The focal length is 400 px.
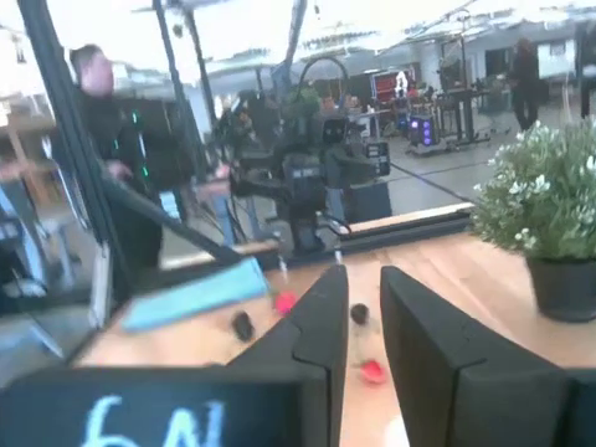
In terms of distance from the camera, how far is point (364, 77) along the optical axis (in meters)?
3.74

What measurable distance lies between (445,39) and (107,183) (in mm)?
3762

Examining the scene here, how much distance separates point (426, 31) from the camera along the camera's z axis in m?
3.63

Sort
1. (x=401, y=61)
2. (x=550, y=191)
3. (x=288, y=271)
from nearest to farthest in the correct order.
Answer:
(x=550, y=191)
(x=288, y=271)
(x=401, y=61)

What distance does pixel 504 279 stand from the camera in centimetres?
55.9

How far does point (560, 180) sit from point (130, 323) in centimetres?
62.2

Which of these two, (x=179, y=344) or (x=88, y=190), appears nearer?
(x=179, y=344)

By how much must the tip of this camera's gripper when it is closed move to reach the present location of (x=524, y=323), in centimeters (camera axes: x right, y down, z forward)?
(24.7, 9.9, 34.1)

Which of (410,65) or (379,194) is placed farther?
(410,65)

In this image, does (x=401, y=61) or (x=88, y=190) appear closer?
(x=88, y=190)

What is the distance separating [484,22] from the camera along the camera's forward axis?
3.58m

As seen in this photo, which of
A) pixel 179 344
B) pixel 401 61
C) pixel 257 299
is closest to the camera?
pixel 179 344

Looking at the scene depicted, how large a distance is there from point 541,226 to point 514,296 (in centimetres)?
16.2

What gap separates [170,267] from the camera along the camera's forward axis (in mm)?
830

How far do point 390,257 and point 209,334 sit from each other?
34.6 cm

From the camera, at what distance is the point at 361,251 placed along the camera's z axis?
784mm

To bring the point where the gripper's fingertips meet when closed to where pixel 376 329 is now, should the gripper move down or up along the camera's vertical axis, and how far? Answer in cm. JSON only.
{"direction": "down", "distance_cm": 11.7}

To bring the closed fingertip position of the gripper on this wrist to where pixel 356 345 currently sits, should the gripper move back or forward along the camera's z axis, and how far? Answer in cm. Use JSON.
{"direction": "forward", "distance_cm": 37.3}

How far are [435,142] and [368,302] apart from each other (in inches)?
144.46

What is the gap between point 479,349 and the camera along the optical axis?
0.06m

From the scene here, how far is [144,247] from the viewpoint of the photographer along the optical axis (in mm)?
820

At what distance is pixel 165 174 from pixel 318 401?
7.381 feet

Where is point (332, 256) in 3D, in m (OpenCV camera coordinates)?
(0.067, 0.063, 0.771)

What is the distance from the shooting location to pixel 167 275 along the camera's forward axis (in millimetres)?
809

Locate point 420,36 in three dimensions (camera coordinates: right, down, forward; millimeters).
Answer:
(1144, -1744, 3637)

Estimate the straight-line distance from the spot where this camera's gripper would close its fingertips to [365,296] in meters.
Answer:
0.51

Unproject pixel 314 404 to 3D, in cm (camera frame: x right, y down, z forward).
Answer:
(0.2, 1.6, 3.5)
